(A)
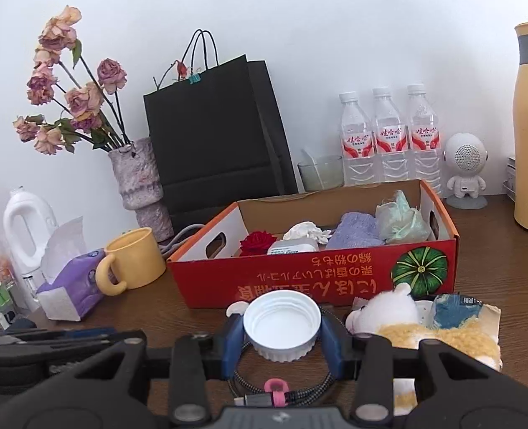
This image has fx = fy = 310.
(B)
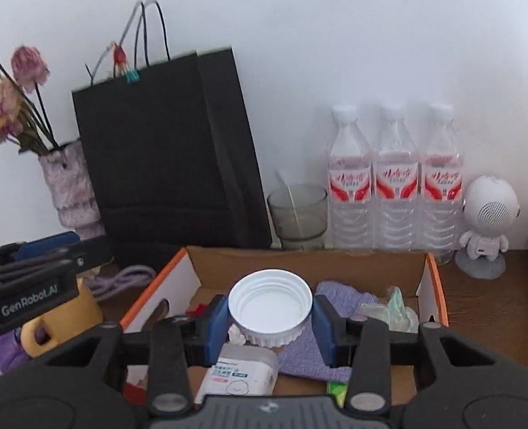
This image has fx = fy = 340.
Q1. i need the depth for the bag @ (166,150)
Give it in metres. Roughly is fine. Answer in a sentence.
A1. In camera coordinates, the bag @ (166,150) has a depth of 0.42 m.

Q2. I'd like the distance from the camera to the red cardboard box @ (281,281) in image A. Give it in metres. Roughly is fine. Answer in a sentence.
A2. From the lens, the red cardboard box @ (281,281) in image A is about 0.32 m away.

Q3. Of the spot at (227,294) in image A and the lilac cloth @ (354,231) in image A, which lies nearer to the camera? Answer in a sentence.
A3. Comparing the spot at (227,294) in image A and the lilac cloth @ (354,231) in image A, the smaller distance from the camera belongs to the spot at (227,294) in image A.

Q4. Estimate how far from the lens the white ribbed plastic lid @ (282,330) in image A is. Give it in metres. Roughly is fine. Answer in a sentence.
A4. In camera coordinates, the white ribbed plastic lid @ (282,330) in image A has a depth of 0.13 m.

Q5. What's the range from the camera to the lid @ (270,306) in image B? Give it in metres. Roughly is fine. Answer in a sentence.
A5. Relative to the camera, the lid @ (270,306) in image B sits at a depth of 0.14 m.

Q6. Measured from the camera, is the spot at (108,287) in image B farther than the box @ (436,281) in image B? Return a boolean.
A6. true

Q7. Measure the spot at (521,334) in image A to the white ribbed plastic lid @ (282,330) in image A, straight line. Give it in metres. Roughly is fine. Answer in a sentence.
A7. The estimated distance from the white ribbed plastic lid @ (282,330) in image A to the spot at (521,334) in image A is 0.24 m.

